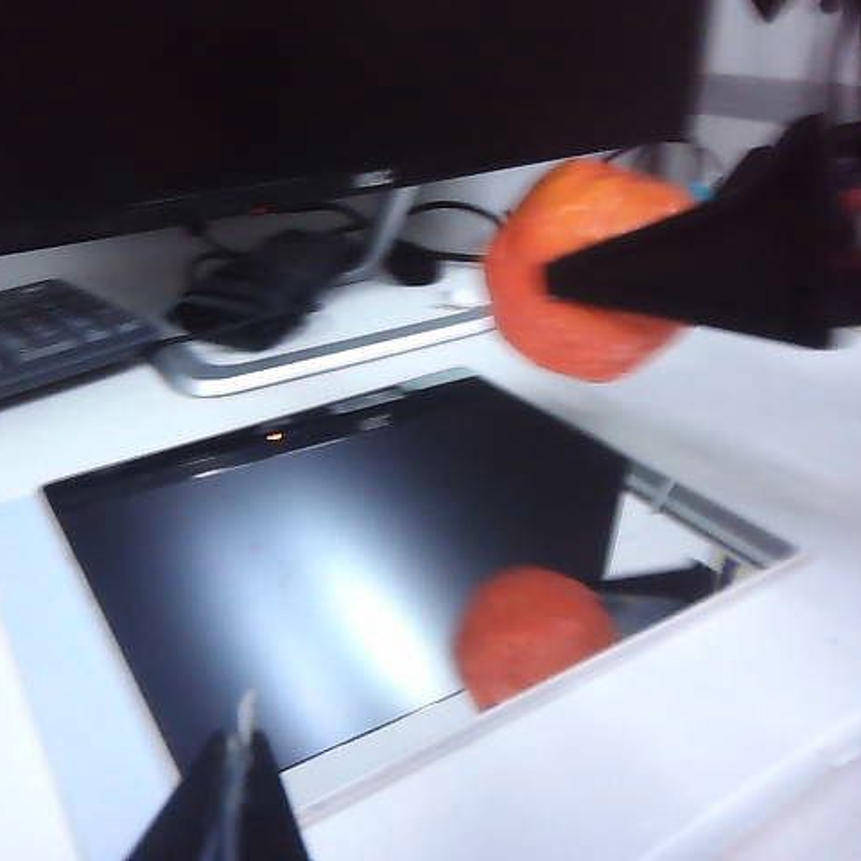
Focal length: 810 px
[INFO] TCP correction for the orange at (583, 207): 9.1 cm to the right, then 1.6 cm up
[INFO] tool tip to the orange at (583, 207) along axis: 20.0 cm
